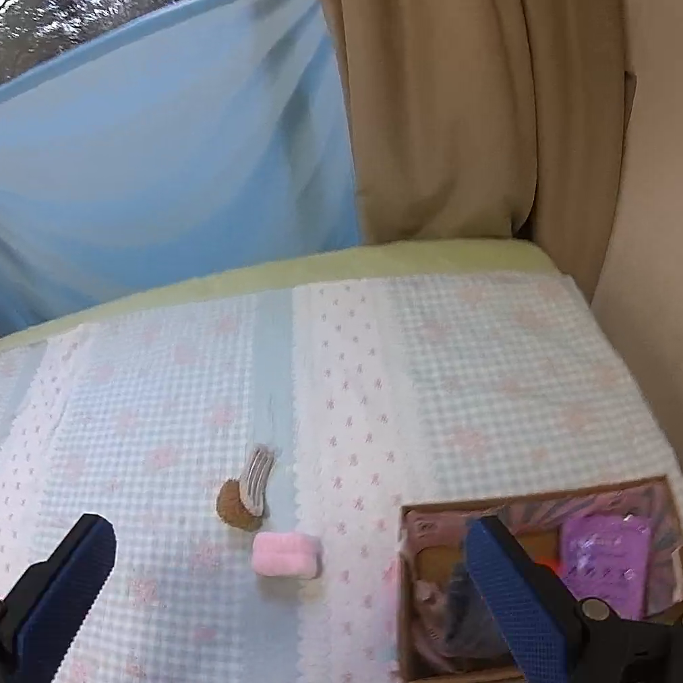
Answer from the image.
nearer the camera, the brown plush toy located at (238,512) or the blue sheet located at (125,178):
The brown plush toy
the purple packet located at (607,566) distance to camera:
31.2 cm
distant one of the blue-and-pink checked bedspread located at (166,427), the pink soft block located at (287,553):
The blue-and-pink checked bedspread
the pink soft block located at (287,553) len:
7.9 cm
